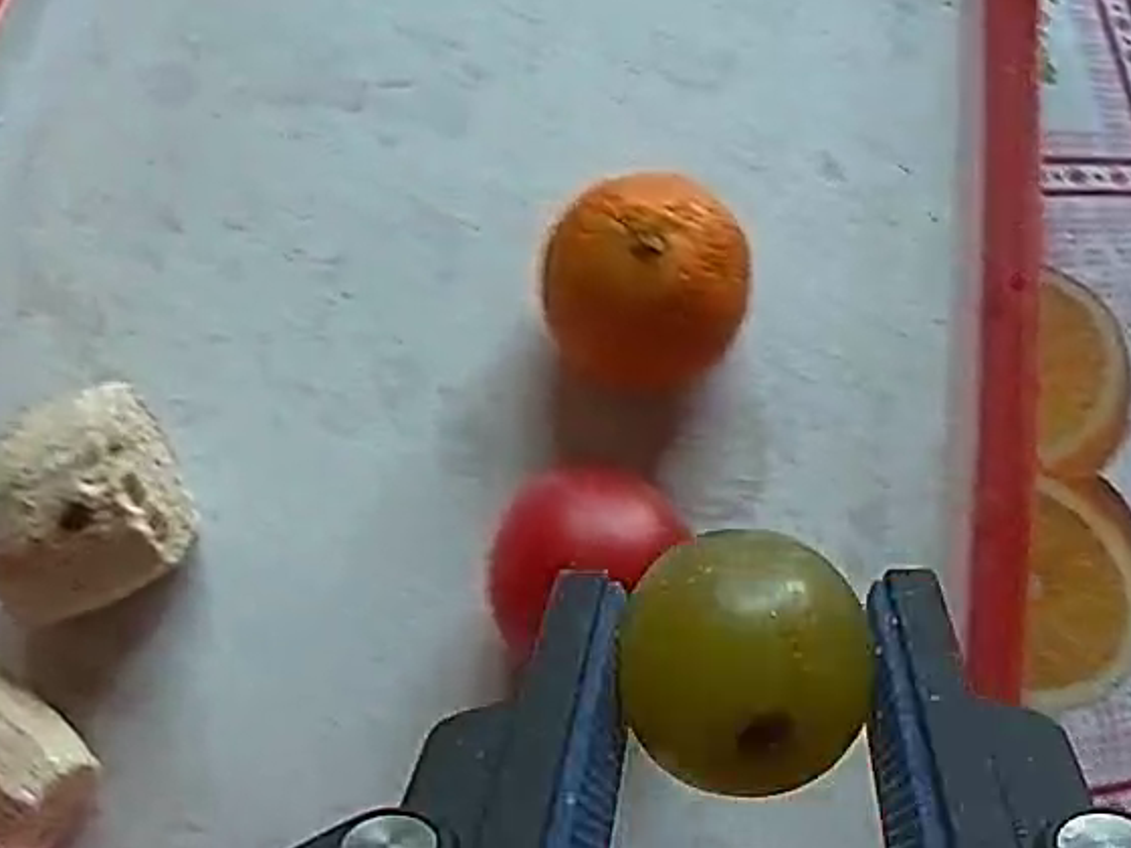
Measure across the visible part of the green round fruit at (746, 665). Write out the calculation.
Real size ≈ 2.5 cm
Endpoints: (746, 530), (746, 798)
Size in pixels = 798 − 530 = 268 px
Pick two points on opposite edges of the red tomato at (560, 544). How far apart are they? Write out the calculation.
Real size ≈ 2.9 cm
Endpoints: (487, 592), (653, 485)
Size in pixels = √((653 − 487)² + (592 − 485)²) = 197 px
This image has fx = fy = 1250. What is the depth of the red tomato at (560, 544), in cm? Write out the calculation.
Distance from the camera = focal length × real size / size in pixels = 1250 × 2.9 / 197 = 18.4 cm
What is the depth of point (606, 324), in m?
0.192
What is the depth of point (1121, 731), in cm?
19.8
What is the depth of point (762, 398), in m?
0.215
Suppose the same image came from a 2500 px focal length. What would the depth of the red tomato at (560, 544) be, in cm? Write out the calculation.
Distance from the camera = focal length × real size / size in pixels = 2500 × 2.9 / 197 = 36.8 cm
